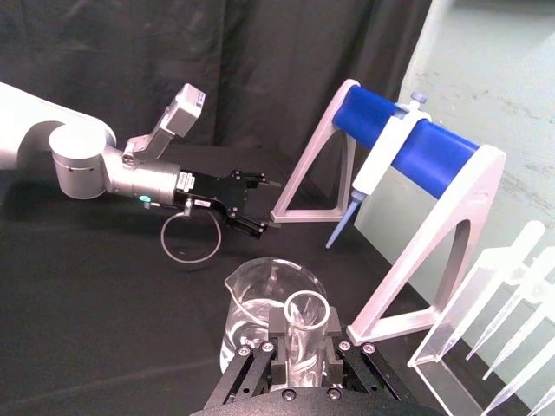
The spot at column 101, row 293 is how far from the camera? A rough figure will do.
Its depth is about 0.42 metres.
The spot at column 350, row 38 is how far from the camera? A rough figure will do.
Its depth is about 0.85 metres.
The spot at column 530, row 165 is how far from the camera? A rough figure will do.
Its depth is about 0.67 metres.
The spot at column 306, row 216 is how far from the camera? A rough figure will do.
Its depth is about 0.68 metres.
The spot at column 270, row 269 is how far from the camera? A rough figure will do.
Its depth is about 0.36 metres.
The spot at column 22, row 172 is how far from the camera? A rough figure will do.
Its depth is about 0.61 metres.
